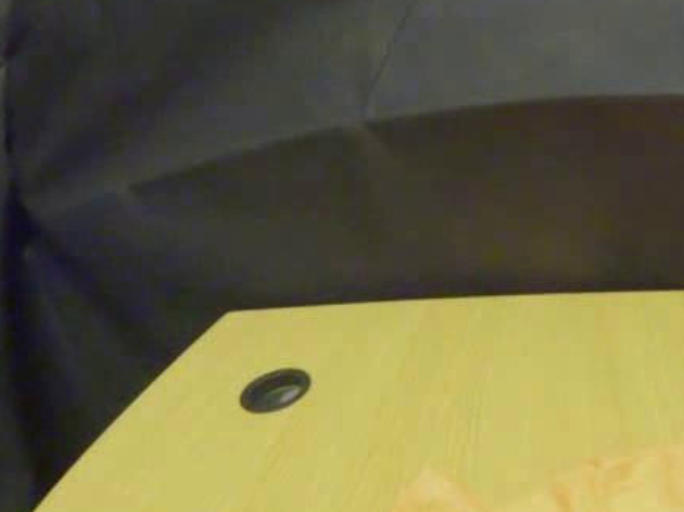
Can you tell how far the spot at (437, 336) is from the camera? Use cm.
37.3

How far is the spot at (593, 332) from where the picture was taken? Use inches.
12.7

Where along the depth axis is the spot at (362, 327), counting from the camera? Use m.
0.420

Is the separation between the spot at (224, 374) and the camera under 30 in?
yes

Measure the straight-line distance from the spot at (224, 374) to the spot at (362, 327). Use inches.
4.9

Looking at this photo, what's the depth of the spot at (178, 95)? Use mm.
557

